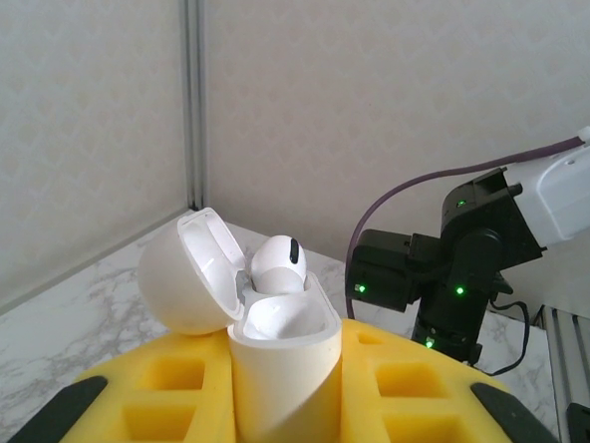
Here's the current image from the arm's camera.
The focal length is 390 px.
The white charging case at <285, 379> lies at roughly 6.4 centimeters from the camera.
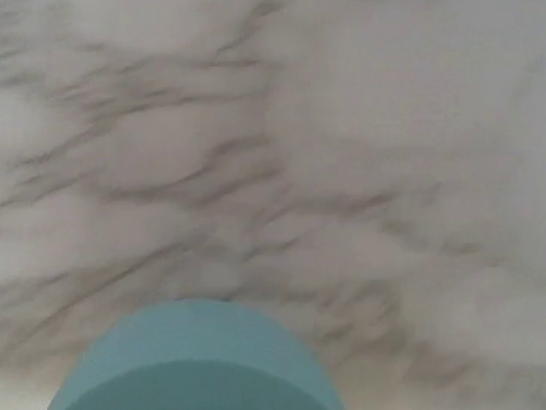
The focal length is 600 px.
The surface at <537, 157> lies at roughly 10.2 centimeters from the camera.
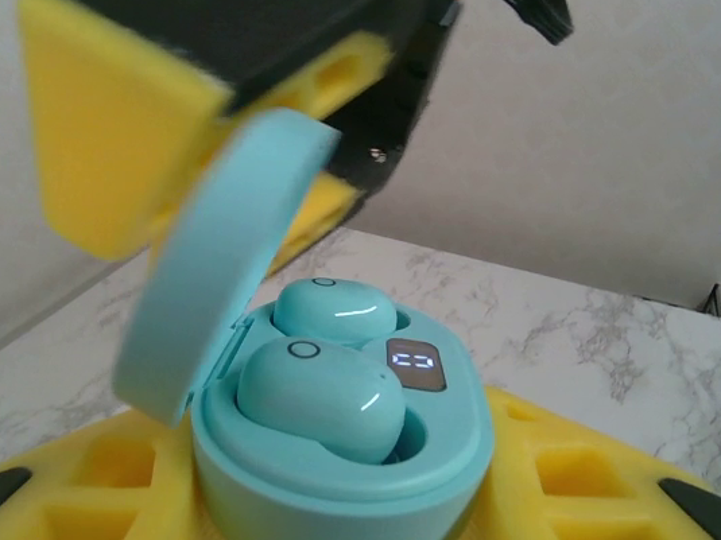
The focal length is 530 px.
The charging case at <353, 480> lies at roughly 5.4 centimeters from the camera.
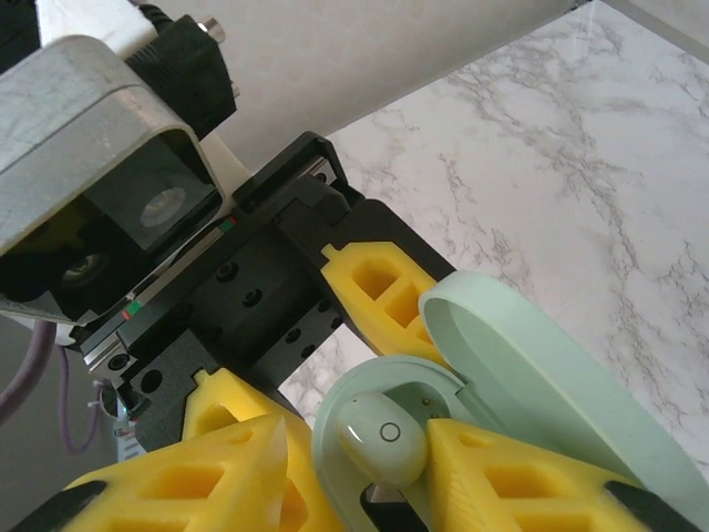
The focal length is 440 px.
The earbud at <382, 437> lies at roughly 8.7 centimeters from the camera.
